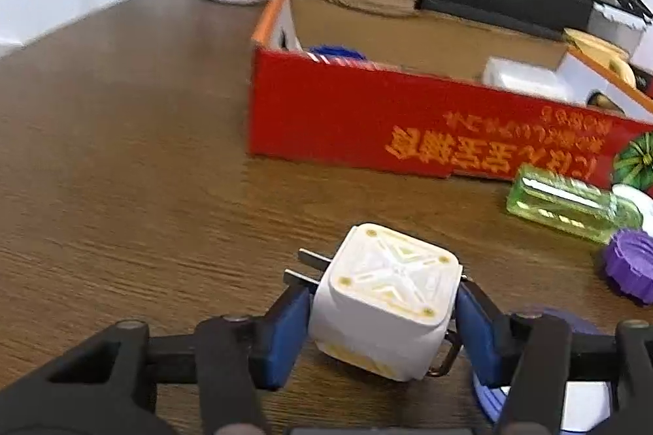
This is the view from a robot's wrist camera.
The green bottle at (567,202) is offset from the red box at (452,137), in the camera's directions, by 2.7 inches to the right, 1.6 inches down and 0.7 inches back.
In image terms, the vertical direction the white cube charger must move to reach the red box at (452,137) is up.
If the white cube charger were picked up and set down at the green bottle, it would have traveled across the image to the right.
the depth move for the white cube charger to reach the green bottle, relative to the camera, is farther
